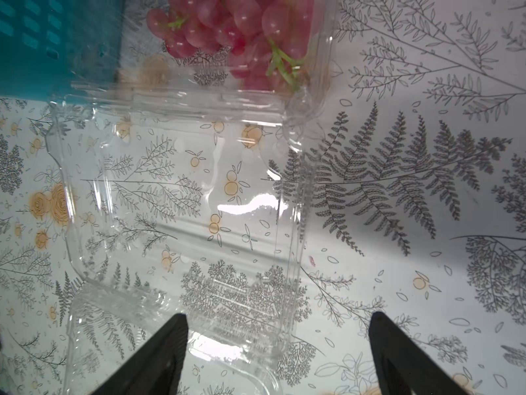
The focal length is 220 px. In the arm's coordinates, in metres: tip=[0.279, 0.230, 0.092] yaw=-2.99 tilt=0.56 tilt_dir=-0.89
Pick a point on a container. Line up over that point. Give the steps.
Container: at (188, 196)
Where the gripper would land: (308, 269)
Offset right in the image ≈ -0.111 m
Offset up in the image ≈ 0.053 m
Image right, in the arm's axes = (cos(yaw), sin(yaw)) = (cos(-2.99), sin(-2.99)) = (-0.989, -0.151)
Image up, in the arm's axes = (-sin(yaw), cos(yaw)) = (0.151, -0.989)
Move = offset right * image right + offset up * image up = -0.111 * (-0.989, -0.151) + 0.053 * (0.151, -0.989) = (0.118, -0.036) m
Goal = tip + move = (0.279, 0.230) + (0.118, -0.036) = (0.397, 0.194) m
Distance to move = sqrt(0.118^2 + (-0.036)^2) = 0.123 m
Lined up before moving (within 0.02 m)? 0.123 >= 0.02, so no
